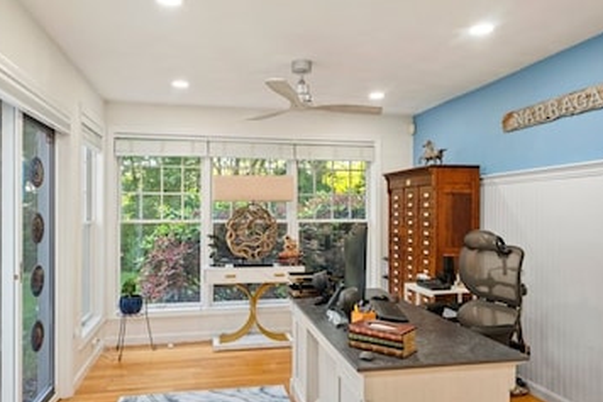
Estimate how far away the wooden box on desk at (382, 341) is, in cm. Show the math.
Opposite edges: (348, 334), (415, 341)
Real size ≈ 30.2 cm
Size in pixels = √((415 − 348)² + (341 − 334)²) = 67 px
Focal length ≈ 430 px
Distance = focal length × real size ÷ size in pixels = 430 × 30.2 ÷ 67 = 193.8 cm
